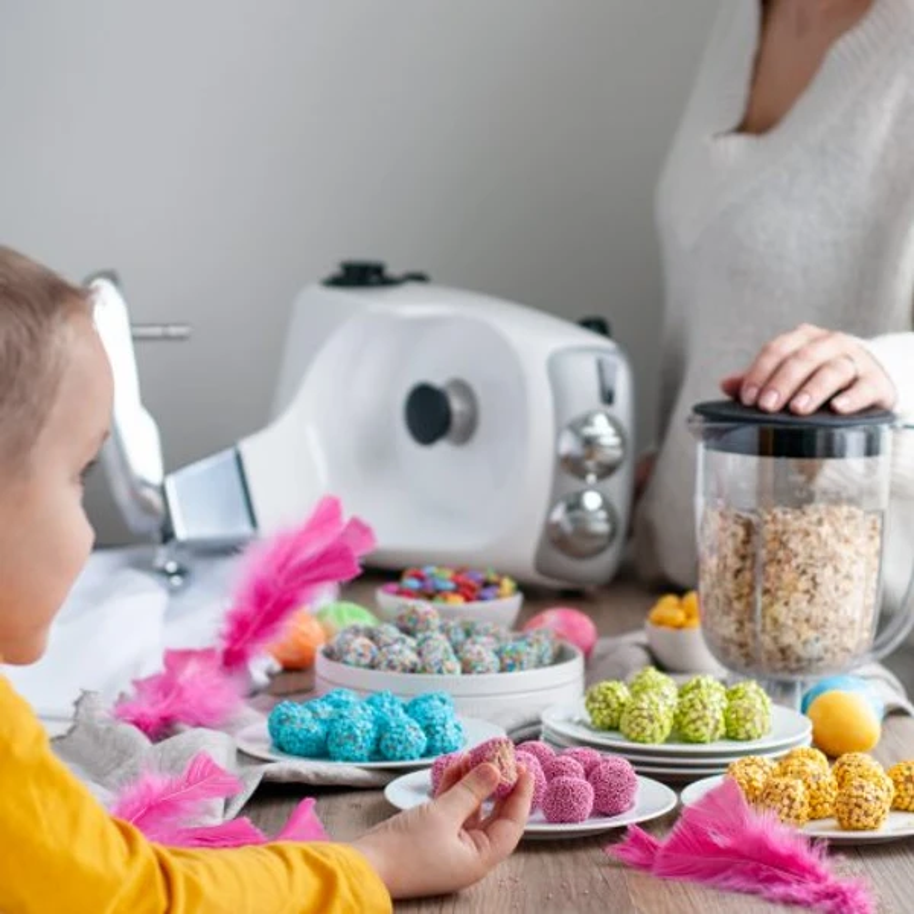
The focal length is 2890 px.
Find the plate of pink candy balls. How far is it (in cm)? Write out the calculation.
Position in the image: (555, 792)
Opposite edges: (390, 783), (674, 798)
Apparent span = sqrt((674 - 390)**2 + (798 - 783)**2) = 284 px
True span ~ 16.9 cm
Depth = focal length * true span / apparent span = 2890 * 16.9 / 284 = 172.0 cm
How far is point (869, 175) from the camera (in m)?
2.42
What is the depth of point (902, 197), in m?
2.40
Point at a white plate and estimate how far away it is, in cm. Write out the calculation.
Position in the image: (536, 823)
Opposite edges: (384, 795), (674, 808)
Apparent span = sqrt((674 - 384)**2 + (808 - 795)**2) = 290 px
True span ~ 17.6 cm
Depth = focal length * true span / apparent span = 2890 * 17.6 / 290 = 175.4 cm
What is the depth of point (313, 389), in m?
2.64
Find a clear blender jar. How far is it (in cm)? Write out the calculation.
Position in the image: (794, 541)
Opposite edges: (785, 413), (797, 703)
Apparent span = sqrt((797 - 785)**2 + (703 - 413)**2) = 290 px
True span ~ 19.6 cm
Depth = focal length * true span / apparent span = 2890 * 19.6 / 290 = 195.3 cm
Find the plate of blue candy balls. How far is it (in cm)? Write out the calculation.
Position in the image: (366, 728)
Opposite edges: (235, 738), (500, 728)
Apparent span = sqrt((500 - 235)**2 + (738 - 728)**2) = 265 px
True span ~ 17.0 cm
Depth = focal length * true span / apparent span = 2890 * 17.0 / 265 = 185.4 cm
